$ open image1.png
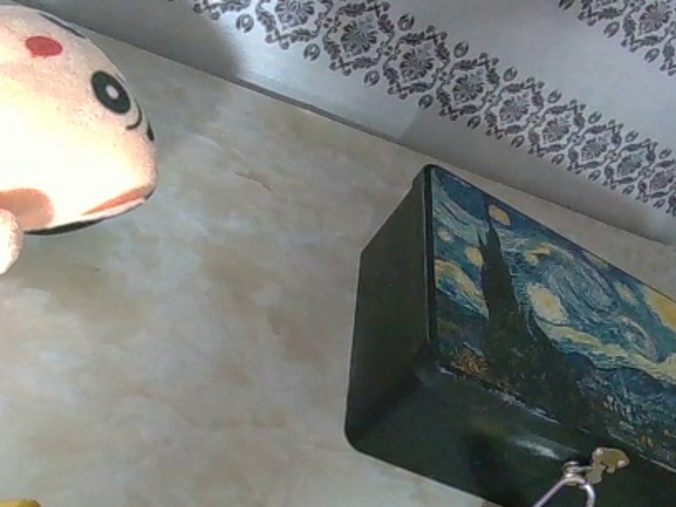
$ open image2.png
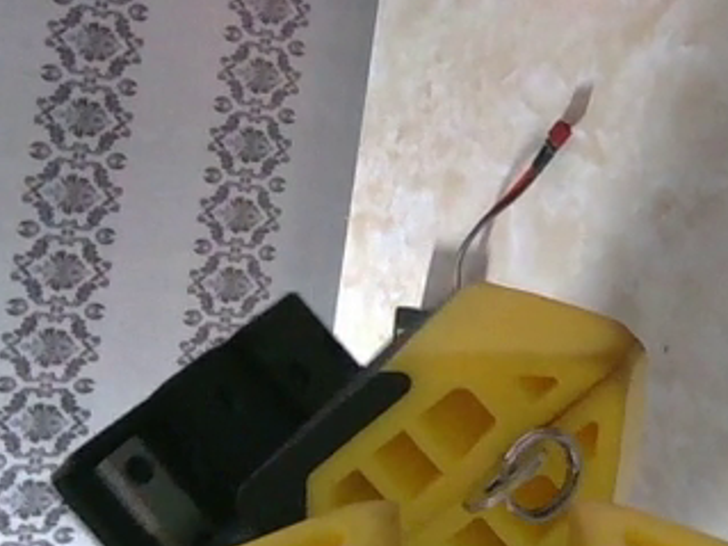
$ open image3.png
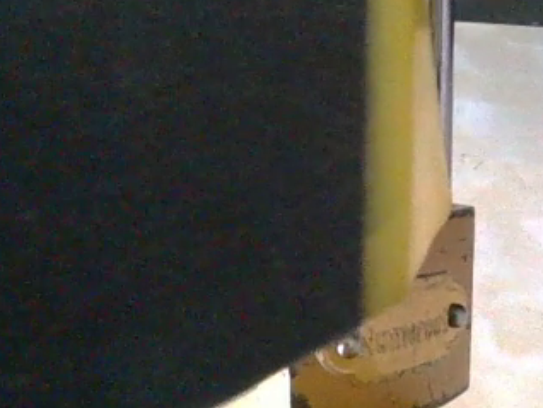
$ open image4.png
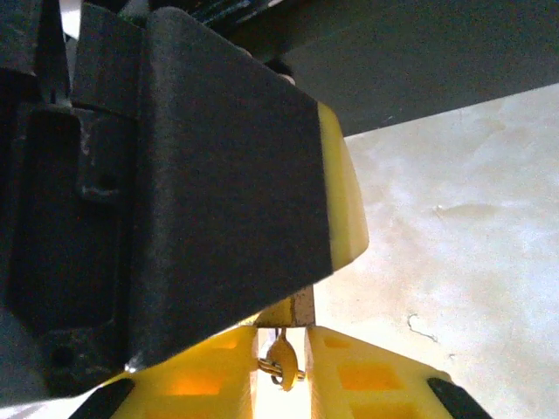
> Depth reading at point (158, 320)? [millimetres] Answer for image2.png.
762 millimeters
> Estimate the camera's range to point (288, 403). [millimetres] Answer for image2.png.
206 millimeters
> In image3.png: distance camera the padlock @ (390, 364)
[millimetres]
79 millimeters
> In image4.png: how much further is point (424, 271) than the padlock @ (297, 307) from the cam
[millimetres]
50 millimeters
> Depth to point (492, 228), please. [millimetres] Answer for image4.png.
122 millimeters
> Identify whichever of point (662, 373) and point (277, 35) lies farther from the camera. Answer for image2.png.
point (277, 35)
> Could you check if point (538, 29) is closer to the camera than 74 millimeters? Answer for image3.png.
nope
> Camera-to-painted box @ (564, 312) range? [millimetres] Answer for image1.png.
389 millimeters
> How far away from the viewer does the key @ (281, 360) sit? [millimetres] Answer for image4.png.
86 millimeters
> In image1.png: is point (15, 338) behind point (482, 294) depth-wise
nope
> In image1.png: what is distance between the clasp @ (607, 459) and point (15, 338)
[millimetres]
298 millimeters
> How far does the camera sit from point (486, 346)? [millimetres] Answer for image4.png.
118 millimeters
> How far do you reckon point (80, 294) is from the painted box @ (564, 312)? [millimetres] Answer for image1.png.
274 millimeters
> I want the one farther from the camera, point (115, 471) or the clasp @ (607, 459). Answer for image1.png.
the clasp @ (607, 459)
